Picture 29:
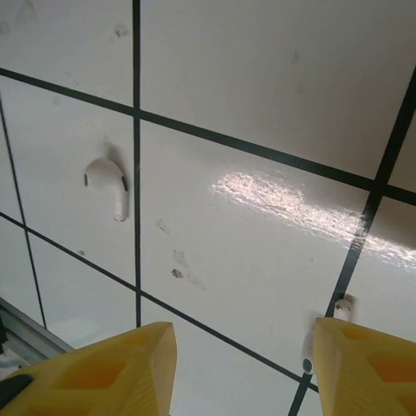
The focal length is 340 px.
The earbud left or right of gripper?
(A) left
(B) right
(A)
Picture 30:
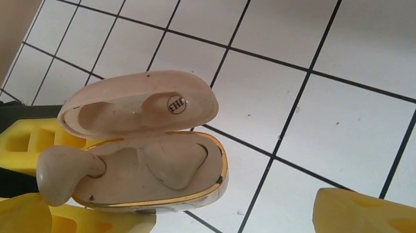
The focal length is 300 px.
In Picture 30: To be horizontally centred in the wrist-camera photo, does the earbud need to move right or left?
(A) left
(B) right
(B)
